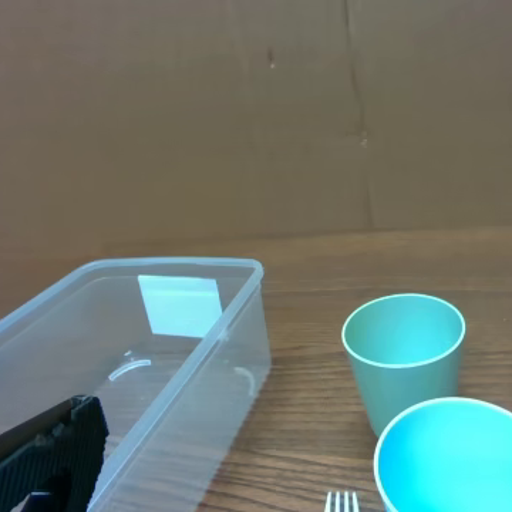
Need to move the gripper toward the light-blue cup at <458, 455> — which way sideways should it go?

right

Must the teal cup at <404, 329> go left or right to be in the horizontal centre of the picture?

left

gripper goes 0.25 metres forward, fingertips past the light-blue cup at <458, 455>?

yes

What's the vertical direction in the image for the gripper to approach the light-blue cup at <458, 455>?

down

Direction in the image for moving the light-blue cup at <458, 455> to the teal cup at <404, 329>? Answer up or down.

up

